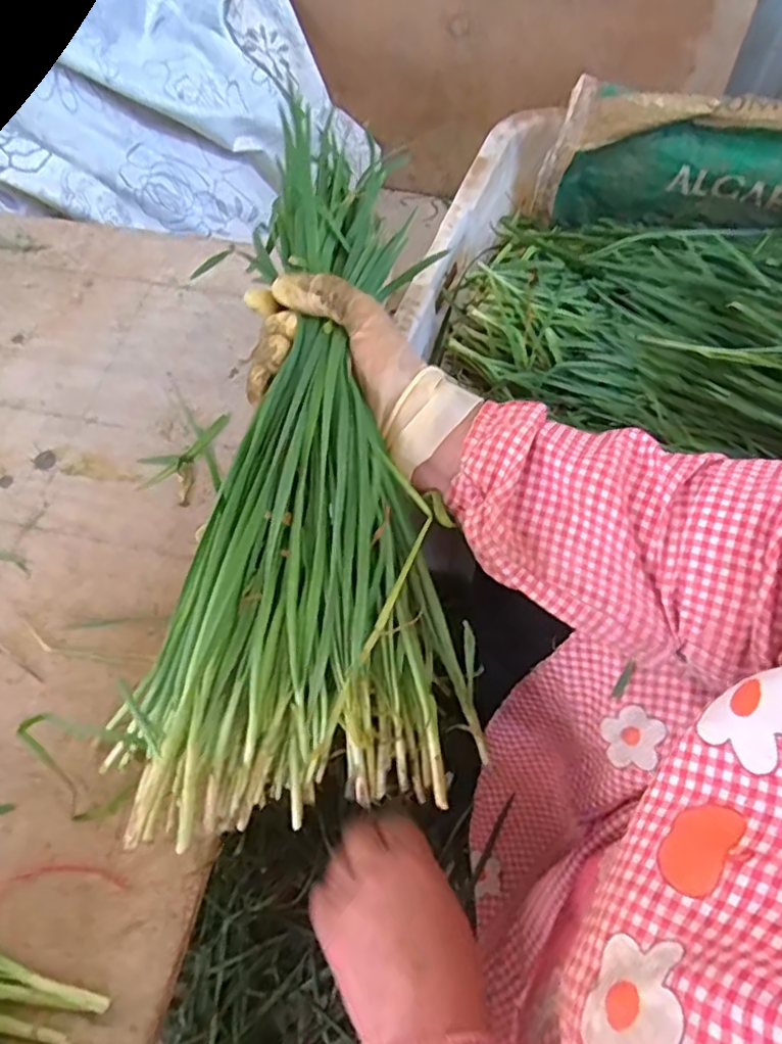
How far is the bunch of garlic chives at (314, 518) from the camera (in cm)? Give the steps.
Opposite edges: (290, 95), (367, 803)
True size ≈ 39.0 cm
Size in pixels = √((367 − 290)² + (803 − 95)²) = 712 px
Focal length ≈ 640 px
Depth = focal length × true size ÷ size in pixels = 640 × 39.0 ÷ 712 = 35.1 cm
